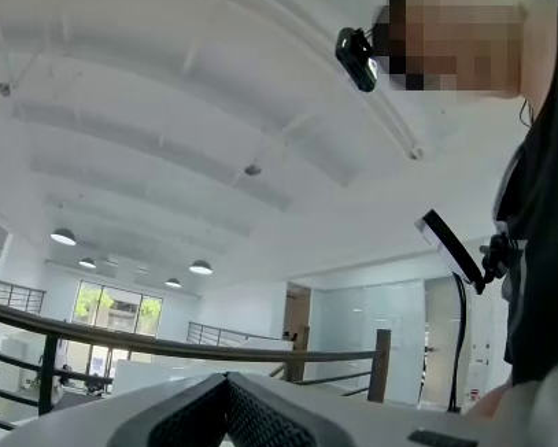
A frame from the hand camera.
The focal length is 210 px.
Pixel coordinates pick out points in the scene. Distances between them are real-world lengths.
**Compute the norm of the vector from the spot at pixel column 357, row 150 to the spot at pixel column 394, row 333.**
12.3 ft

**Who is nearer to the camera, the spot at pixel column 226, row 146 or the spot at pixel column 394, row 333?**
The spot at pixel column 226, row 146

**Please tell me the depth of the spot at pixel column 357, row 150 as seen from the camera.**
10.8 ft

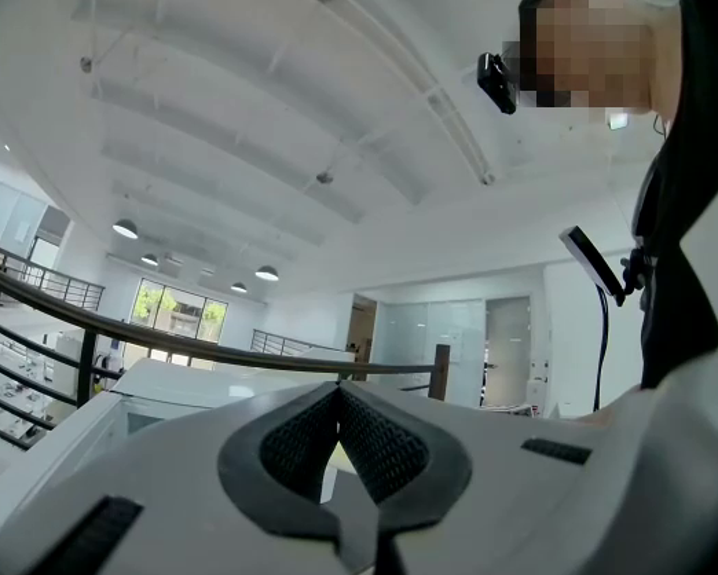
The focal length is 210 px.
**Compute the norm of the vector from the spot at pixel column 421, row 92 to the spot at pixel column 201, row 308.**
25.0 ft

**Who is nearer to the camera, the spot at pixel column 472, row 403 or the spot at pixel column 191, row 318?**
The spot at pixel column 472, row 403

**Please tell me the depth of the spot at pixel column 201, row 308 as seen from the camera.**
18.8 ft

